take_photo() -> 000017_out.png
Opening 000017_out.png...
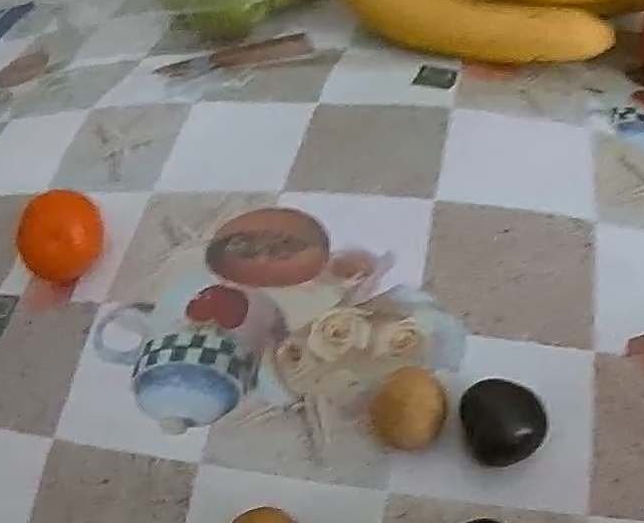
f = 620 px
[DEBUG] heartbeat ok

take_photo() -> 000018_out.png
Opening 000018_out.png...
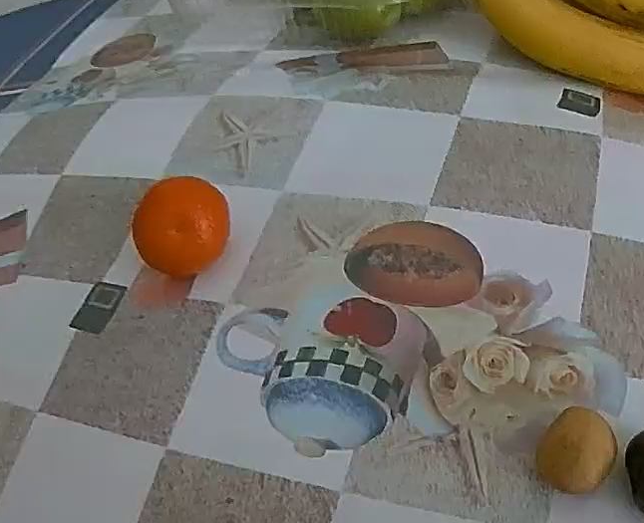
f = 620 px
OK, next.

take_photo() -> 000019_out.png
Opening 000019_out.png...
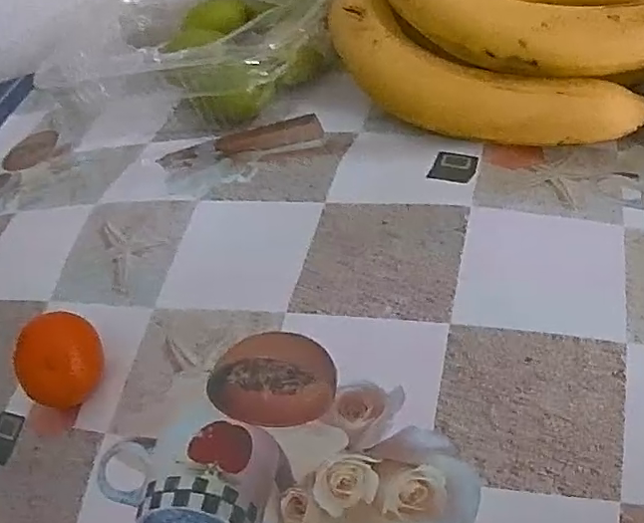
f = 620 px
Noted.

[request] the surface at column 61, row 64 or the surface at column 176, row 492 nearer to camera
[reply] The surface at column 176, row 492.
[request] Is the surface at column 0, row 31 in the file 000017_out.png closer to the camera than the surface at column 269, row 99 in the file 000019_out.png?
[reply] No.
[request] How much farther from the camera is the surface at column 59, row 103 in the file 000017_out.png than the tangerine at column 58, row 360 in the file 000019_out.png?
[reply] 124 mm.
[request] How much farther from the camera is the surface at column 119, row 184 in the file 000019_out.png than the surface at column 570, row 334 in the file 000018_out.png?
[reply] 136 mm.
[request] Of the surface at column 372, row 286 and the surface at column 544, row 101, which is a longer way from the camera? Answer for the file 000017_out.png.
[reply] The surface at column 544, row 101.
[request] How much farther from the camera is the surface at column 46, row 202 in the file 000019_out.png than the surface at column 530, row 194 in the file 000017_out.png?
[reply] 98 mm.
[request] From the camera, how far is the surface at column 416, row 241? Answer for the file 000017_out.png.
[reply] Roughly 247 mm.
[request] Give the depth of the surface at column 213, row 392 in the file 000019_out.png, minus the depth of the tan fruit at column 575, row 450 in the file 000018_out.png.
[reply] 77 mm.
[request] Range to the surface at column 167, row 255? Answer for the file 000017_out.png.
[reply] Roughly 266 mm.
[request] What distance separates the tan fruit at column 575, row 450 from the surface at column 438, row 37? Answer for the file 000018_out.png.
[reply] Roughly 272 mm.
